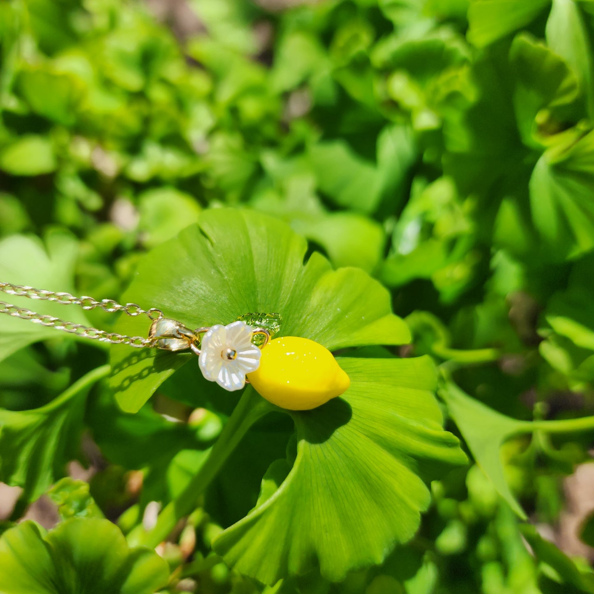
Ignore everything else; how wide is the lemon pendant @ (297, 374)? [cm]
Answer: 1.1 cm
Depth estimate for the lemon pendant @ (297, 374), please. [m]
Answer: Approximately 0.107 m.
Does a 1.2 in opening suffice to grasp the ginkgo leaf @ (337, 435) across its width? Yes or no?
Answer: no
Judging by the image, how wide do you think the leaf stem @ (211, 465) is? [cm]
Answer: About 0.3 cm across.
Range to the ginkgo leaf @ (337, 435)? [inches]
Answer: Depth: 4.4 in.
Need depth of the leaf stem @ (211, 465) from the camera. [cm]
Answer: Maybe 12.3 cm.
